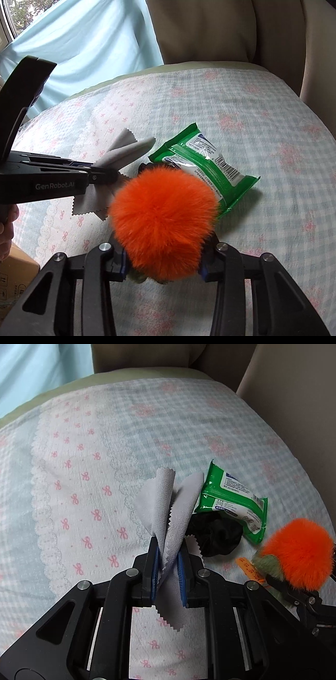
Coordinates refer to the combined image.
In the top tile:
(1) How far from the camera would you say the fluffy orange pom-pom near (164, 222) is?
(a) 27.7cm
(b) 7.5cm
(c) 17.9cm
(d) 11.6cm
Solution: b
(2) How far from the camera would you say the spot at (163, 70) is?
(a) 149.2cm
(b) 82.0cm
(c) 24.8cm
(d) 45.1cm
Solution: d
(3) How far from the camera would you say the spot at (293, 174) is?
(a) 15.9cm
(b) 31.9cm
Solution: a
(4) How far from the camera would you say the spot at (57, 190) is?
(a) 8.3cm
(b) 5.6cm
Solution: a
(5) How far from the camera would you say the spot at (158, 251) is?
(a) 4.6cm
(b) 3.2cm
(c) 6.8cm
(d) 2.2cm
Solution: c
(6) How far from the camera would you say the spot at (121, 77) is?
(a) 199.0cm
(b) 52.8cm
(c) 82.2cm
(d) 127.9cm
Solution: b
